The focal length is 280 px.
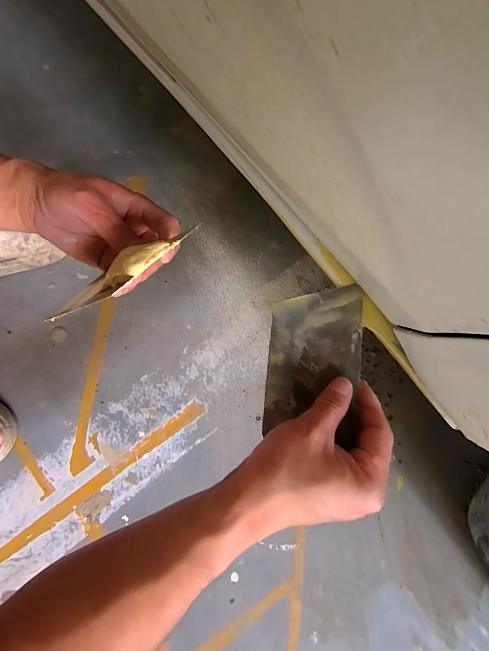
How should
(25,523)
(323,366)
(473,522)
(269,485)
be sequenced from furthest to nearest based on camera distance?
(25,523) → (473,522) → (323,366) → (269,485)

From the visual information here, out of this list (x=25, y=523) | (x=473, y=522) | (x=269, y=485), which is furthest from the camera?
(x=25, y=523)

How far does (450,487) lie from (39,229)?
634 mm

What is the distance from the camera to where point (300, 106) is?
0.131 m

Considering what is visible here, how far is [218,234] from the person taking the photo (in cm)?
51.9

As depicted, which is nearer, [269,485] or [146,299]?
[269,485]

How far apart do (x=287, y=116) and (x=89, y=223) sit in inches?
6.55

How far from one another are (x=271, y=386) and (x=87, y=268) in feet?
1.470

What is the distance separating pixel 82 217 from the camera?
0.217m

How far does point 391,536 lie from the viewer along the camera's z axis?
0.435 m

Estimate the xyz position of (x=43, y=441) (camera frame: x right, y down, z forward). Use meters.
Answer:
(-0.330, 0.191, 0.457)

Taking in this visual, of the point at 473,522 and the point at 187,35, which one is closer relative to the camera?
the point at 187,35

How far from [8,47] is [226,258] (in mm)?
730

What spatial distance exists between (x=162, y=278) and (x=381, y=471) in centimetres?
44.3

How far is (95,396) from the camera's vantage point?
1.535 feet

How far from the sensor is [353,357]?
226mm

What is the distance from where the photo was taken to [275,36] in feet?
0.383

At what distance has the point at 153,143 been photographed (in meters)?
0.567

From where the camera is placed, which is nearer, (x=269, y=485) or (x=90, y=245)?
(x=269, y=485)

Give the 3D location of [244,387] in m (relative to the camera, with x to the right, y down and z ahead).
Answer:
(0.000, 0.105, 0.467)

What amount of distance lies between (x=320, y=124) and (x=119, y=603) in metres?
0.297

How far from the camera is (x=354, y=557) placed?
17.01 inches

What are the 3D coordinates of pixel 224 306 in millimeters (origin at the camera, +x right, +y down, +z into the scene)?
(-36, -33, 494)
